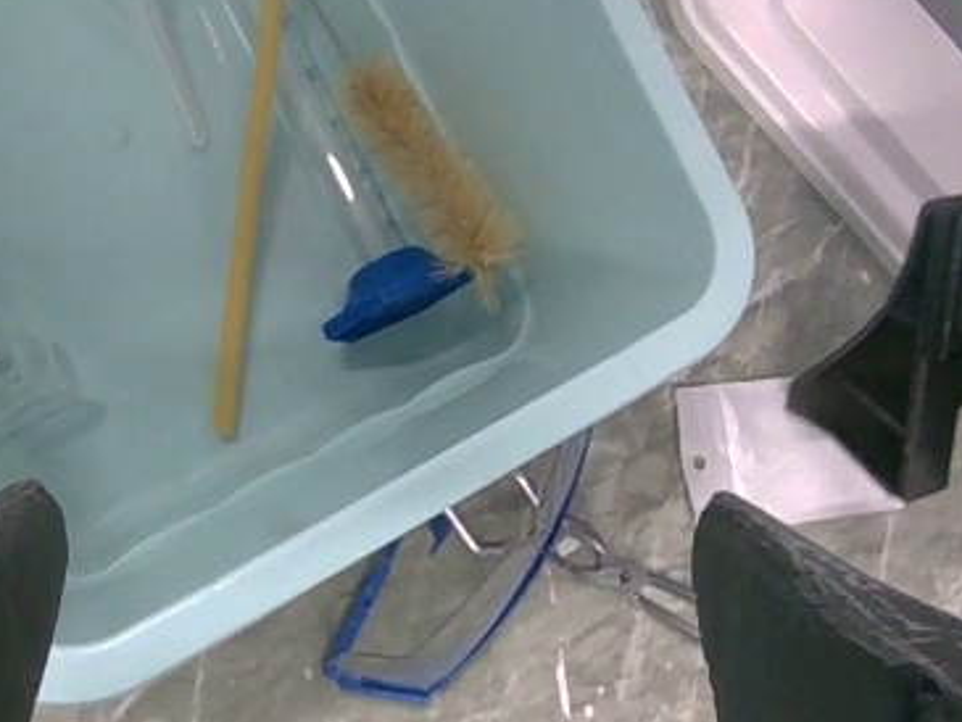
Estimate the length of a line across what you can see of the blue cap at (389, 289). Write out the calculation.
Physical size ≈ 4.4 cm
Endpoints: (324, 323), (445, 262)
Apparent size = √((445 − 324)² + (323 − 262)²) = 136 px
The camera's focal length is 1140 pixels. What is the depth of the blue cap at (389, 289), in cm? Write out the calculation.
Distance from the camera = focal length × physical size ÷ apparent size = 1140 × 4.4 ÷ 136 = 36.9 cm
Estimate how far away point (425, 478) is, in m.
0.254
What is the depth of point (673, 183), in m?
0.292
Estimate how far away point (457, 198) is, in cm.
35.8
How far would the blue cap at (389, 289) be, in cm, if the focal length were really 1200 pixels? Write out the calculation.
Distance from the camera = focal length × physical size ÷ apparent size = 1200 × 4.4 ÷ 136 = 38.8 cm
